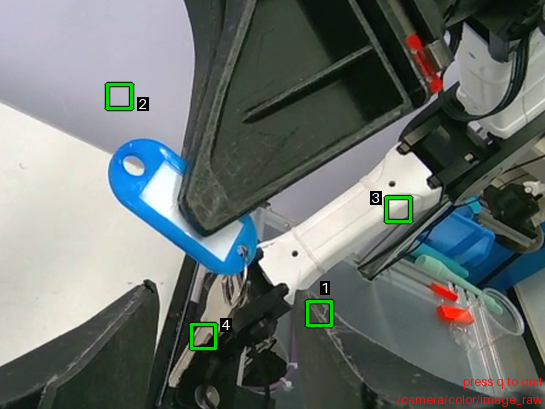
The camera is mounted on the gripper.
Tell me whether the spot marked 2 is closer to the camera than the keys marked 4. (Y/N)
N
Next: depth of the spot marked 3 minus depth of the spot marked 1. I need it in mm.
371
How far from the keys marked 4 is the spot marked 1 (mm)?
455
